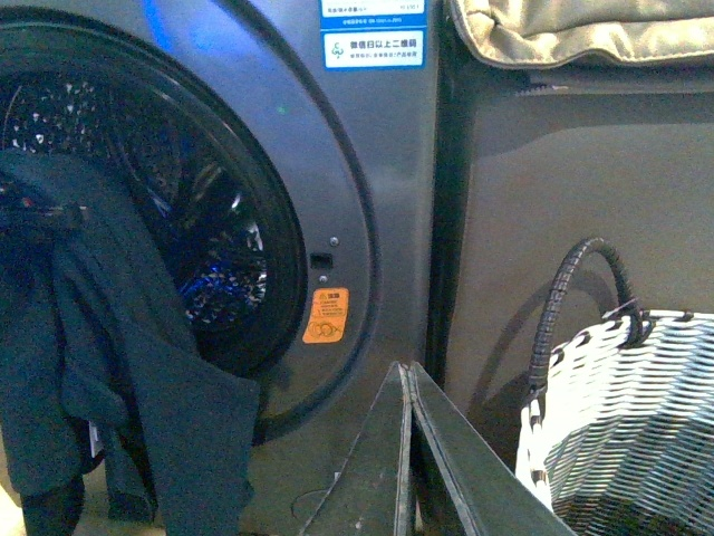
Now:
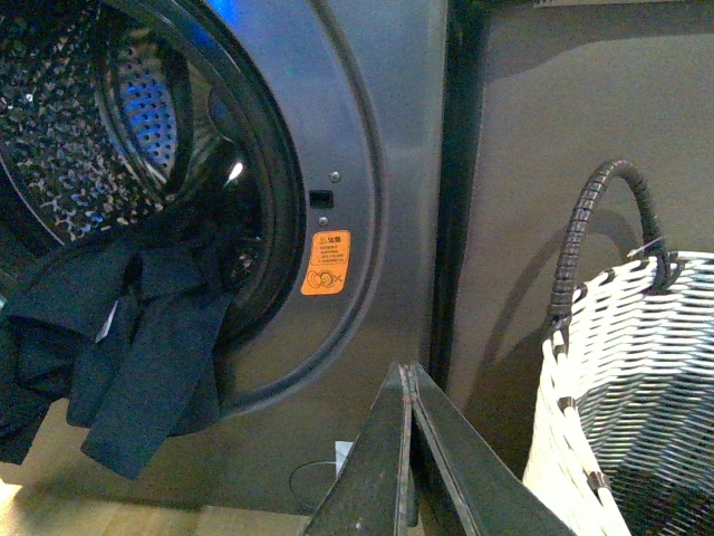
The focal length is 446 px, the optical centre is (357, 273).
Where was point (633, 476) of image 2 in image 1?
[614, 504]
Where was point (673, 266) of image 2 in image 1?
[645, 323]
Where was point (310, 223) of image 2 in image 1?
[311, 282]
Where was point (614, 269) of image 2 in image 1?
[589, 331]
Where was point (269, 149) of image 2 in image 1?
[273, 216]
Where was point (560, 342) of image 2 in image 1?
[536, 410]
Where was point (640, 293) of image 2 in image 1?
[616, 347]
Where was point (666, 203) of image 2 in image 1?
[640, 266]
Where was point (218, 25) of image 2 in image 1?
[226, 110]
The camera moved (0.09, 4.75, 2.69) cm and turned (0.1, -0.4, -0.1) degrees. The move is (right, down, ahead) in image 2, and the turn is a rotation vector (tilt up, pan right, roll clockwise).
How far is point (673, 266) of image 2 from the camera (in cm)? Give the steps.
In image 1: (645, 323)
Lens distortion: small
With the camera's turn undone = (645, 323) rotated by (-0.1, 0.4, 0.1) degrees = (649, 325)
Parallax in y = 325 - 266 = 59 px
Pixels from centre = 325 - 273 = 52 px
Depth = (focal length × move down - pixels from centre × move ahead) / parallax = (446 × 4.75 - 52 × 2.69) / 59 = (2118.5 - 139.88) / 59 = 1978.62 / 59 = 33.5 cm
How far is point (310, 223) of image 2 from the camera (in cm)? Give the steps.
In image 1: (311, 282)
Lens distortion: small
With the camera's turn undone = (311, 282) rotated by (-0.1, 0.4, 0.1) degrees = (314, 283)
Parallax in y = 283 - 223 = 60 px
Pixels from centre = 283 - 273 = 10 px
Depth = (focal length × move down - pixels from centre × move ahead) / parallax = (446 × 4.75 - 10 × 2.69) / 60 = (2118.5 - 26.9) / 60 = 2091.6 / 60 = 34.9 cm
